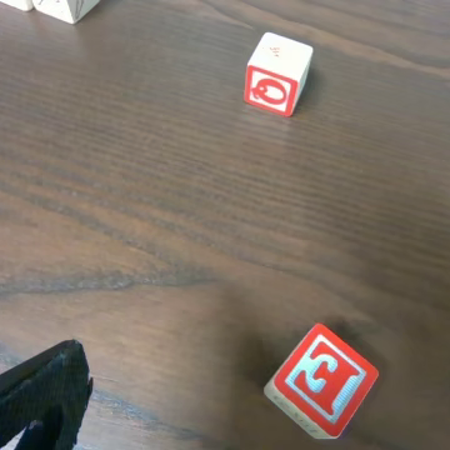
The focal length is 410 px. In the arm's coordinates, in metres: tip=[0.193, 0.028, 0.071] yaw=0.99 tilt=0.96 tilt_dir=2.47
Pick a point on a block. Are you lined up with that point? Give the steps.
Block: at (325, 376)
Going straight down, the gripper lands at: (252, 408)
Offset right in the picture ≈ 0.024 m
Offset up in the picture ≈ 0.009 m
Picture right, in the arm's axes = (cos(yaw), sin(yaw)) = (cos(0.99), sin(0.99)) = (0.549, 0.836)
Picture up, in the arm's axes = (-sin(yaw), cos(yaw)) = (-0.836, 0.549)
Move = offset right × picture right + offset up × picture up = 0.024 × (0.549, 0.836) + 0.009 × (-0.836, 0.549) = (0.006, 0.025) m
New position = tip + move = (0.193, 0.028) + (0.006, 0.025) = (0.199, 0.053) m
Length of the move = √(0.006² + 0.025²) = 0.026 m
Lined up (within 0.02 m)? 0.026 ≥ 0.02, so no
